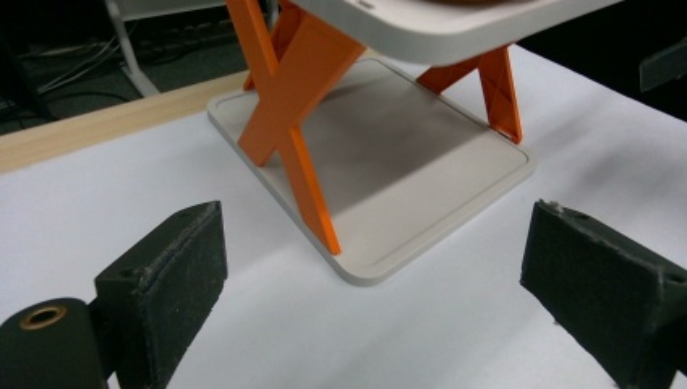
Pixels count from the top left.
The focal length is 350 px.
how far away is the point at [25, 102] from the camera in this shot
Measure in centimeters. 118.9
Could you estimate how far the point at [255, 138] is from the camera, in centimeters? 27.4
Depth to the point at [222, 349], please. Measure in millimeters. 209
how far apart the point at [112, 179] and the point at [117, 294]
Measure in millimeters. 279
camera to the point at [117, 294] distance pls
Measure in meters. 0.061
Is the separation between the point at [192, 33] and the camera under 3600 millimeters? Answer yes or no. Yes.
